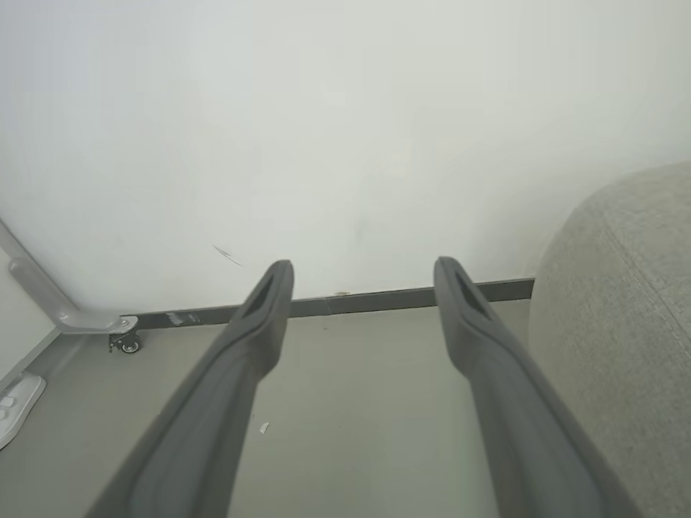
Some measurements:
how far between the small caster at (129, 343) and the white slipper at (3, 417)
25.0 centimetres
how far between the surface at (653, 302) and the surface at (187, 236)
64.8 centimetres
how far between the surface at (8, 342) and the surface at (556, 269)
94.7 centimetres
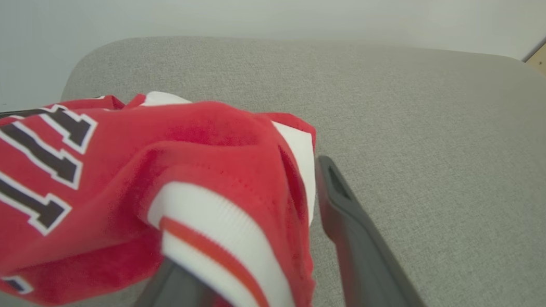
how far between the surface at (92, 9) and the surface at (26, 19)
10.4 centimetres
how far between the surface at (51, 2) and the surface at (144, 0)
14.0 centimetres
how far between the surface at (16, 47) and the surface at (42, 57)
4.0 centimetres
